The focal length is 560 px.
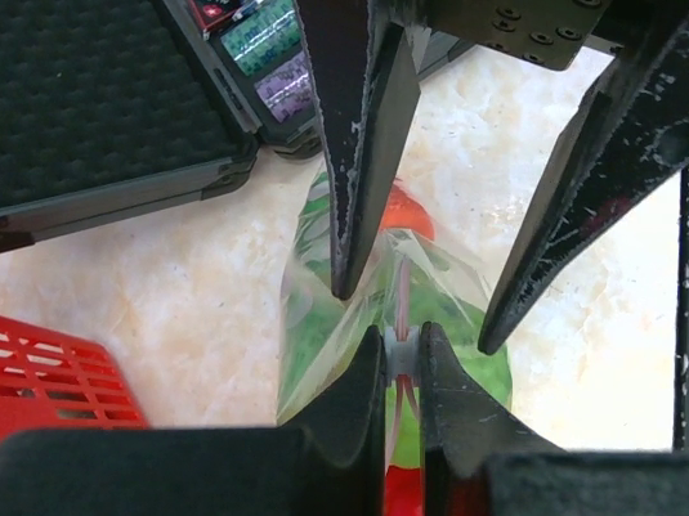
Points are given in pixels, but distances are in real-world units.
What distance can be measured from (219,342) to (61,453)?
45.6cm

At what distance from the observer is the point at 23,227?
0.37m

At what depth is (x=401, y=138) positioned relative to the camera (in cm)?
14.9

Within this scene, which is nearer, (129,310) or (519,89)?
(519,89)

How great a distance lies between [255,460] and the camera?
3.4 centimetres

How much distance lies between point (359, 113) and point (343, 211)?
0.03 meters

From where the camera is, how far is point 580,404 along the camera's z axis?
1.276 ft

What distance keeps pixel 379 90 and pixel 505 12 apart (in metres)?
0.04

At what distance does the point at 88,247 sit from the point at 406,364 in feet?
1.61

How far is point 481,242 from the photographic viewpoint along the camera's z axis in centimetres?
43.4

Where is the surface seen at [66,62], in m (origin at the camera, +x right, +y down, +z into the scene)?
(-0.213, -0.151, 0.456)

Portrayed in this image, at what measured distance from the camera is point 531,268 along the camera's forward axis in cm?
12.3

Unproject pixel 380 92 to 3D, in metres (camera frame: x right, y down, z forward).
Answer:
(0.008, -0.034, 0.113)

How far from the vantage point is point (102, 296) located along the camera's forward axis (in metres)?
0.52

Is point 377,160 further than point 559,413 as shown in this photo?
No

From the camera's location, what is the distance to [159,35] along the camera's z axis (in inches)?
19.53

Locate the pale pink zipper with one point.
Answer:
(405, 294)
